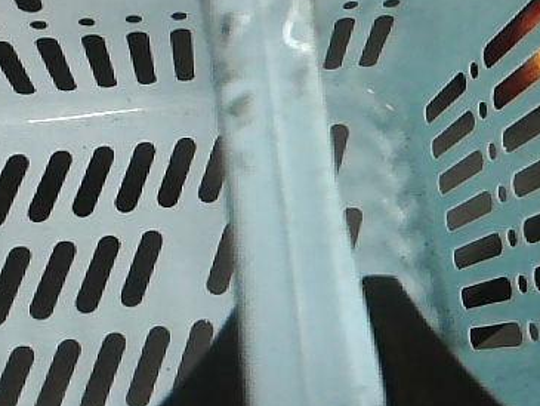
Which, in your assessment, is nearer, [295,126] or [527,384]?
[295,126]

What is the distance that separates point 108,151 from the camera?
330 mm

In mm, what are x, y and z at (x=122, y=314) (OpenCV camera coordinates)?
(-62, 47, 320)

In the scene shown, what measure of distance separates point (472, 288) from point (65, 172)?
180mm

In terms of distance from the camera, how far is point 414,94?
12.49 inches

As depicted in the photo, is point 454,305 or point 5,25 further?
point 454,305

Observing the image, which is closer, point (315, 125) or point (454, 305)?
point (315, 125)

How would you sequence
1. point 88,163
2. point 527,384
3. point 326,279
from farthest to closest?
point 88,163
point 527,384
point 326,279

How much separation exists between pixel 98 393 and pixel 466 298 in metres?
0.155

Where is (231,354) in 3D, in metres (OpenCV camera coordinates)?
(-0.005, 0.018, 0.091)

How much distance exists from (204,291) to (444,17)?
155mm

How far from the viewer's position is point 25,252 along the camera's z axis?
0.321 metres

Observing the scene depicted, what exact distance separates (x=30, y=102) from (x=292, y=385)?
0.872ft

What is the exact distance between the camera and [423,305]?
323mm

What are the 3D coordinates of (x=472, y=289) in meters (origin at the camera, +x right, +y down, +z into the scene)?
(0.082, 0.035, 0.296)

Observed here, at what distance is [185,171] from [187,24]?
81 mm

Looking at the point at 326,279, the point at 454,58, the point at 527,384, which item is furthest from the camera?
the point at 454,58

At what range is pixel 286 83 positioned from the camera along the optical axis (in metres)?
0.092

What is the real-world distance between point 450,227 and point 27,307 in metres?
0.180

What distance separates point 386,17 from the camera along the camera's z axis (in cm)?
28.4

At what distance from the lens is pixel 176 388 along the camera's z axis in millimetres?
85

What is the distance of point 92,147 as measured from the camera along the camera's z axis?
1.080 feet

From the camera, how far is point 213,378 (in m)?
0.089
